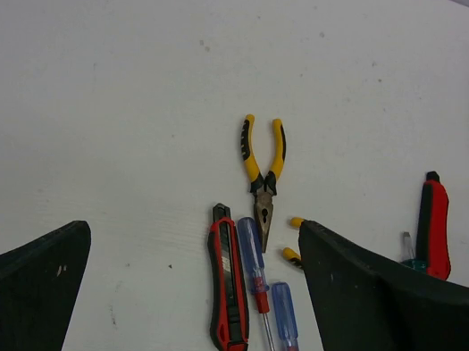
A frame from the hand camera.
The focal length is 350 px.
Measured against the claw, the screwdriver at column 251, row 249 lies right.
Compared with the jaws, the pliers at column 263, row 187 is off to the right.
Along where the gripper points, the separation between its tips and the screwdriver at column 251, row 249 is 10.5 cm.
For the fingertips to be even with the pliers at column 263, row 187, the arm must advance 17.4 cm.
